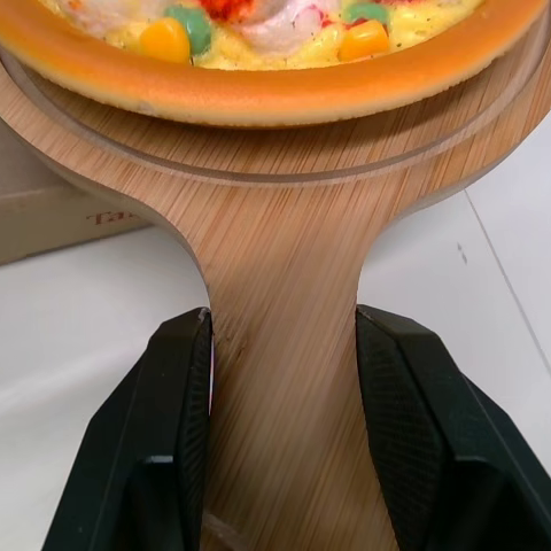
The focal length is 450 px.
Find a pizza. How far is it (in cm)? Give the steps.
Position in the image: (248, 45)
Edge pixels: (24, 63), (489, 63)
Span in the image = 489 − 24 = 465 px
Real span ≈ 10.7 cm
Depth = focal length × real span / span in the image = 450 × 10.7 / 465 = 10.4 cm
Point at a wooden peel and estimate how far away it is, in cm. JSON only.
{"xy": [278, 212], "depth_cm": 10.6}
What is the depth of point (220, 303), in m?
0.097
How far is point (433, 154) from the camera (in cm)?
11.4
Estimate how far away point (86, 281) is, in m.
0.181
